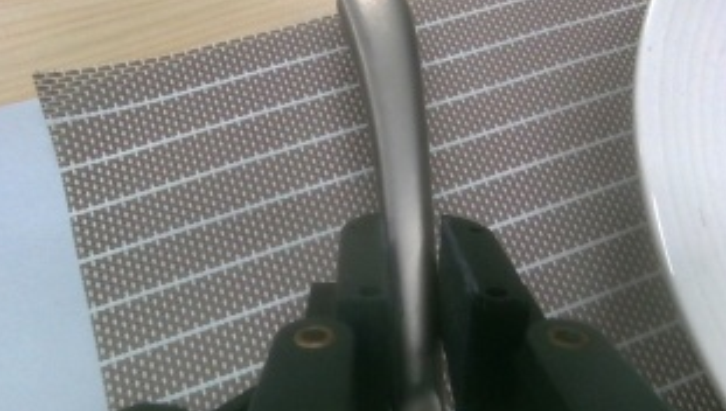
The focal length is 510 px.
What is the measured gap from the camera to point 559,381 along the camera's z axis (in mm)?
61

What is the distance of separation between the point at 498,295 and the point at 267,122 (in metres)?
0.08

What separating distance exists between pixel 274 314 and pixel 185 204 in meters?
0.04

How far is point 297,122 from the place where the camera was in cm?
13.6

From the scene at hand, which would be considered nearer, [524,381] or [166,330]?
[524,381]

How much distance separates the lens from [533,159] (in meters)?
0.14

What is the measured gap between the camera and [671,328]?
122 millimetres

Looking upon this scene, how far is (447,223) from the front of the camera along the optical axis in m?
0.09

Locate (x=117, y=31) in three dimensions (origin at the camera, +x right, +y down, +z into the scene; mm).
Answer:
(-79, -56, 166)

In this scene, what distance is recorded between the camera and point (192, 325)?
117mm

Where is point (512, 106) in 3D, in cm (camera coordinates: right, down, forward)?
(4.1, -2.7, 14.0)

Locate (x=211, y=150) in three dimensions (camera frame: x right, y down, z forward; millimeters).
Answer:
(-39, -14, 132)

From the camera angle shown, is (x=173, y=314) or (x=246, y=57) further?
(x=246, y=57)

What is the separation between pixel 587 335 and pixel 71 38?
17.3cm

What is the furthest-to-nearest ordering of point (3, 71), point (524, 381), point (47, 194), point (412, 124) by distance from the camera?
point (3, 71) > point (47, 194) > point (412, 124) > point (524, 381)

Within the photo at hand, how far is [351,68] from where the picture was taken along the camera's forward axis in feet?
0.47

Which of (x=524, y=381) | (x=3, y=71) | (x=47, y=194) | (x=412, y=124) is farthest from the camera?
(x=3, y=71)

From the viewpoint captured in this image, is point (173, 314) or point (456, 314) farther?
point (173, 314)

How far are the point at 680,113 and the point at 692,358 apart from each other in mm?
59

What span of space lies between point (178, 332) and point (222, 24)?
0.335 ft

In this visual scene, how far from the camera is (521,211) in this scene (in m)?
0.13

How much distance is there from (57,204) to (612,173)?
0.468 feet

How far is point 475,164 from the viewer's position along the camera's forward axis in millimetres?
134
